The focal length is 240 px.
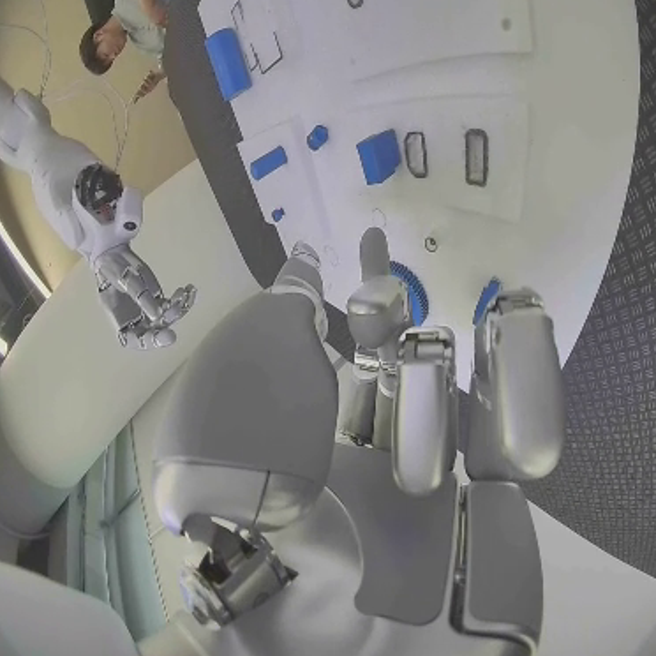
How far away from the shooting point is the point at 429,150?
4.39 inches

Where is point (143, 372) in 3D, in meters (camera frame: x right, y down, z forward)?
(-1.273, 0.267, 1.369)

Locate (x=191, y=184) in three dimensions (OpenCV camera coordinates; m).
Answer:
(-0.872, -0.717, 1.264)

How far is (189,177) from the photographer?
1.241 meters

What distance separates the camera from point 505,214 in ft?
0.320

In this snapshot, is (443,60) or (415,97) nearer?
(443,60)

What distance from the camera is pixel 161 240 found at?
49.16 inches

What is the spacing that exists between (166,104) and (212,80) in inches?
48.80

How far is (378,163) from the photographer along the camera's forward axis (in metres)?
0.120

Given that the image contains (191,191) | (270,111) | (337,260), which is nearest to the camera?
(270,111)

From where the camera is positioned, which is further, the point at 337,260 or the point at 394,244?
the point at 337,260

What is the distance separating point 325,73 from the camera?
0.131 metres

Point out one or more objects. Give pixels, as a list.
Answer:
- blue gear (413, 293)

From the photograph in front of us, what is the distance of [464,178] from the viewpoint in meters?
0.105

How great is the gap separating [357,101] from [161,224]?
1566mm

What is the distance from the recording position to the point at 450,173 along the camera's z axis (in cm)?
11.0

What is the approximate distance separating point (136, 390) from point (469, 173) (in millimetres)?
1934

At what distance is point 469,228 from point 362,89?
0.321 feet
